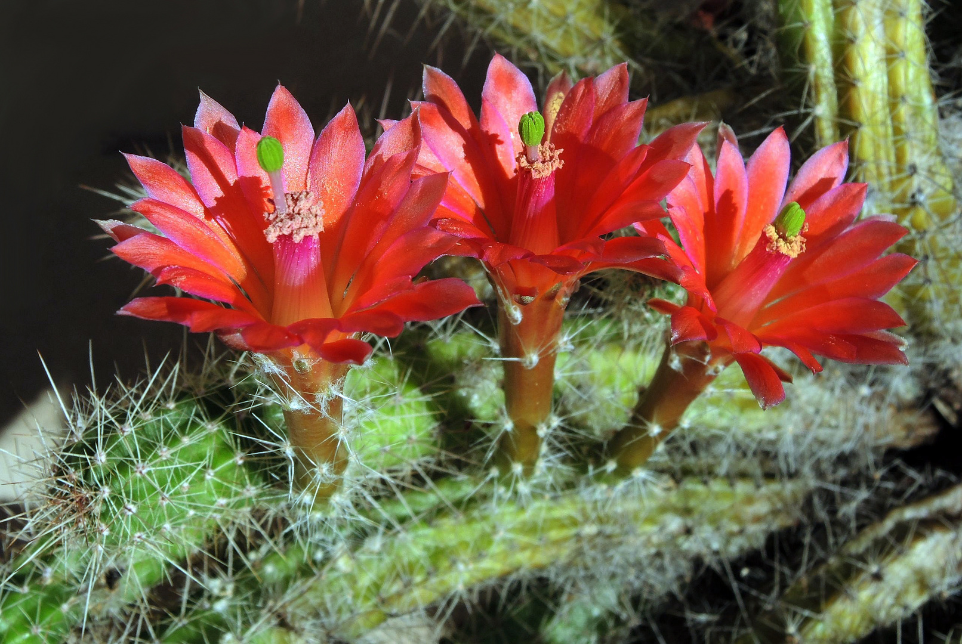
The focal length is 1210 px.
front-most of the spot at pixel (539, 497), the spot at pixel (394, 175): the spot at pixel (394, 175)
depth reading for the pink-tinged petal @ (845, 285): 20.0 centimetres
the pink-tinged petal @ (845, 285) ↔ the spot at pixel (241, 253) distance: 9.9 centimetres
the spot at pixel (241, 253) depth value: 19.8 centimetres
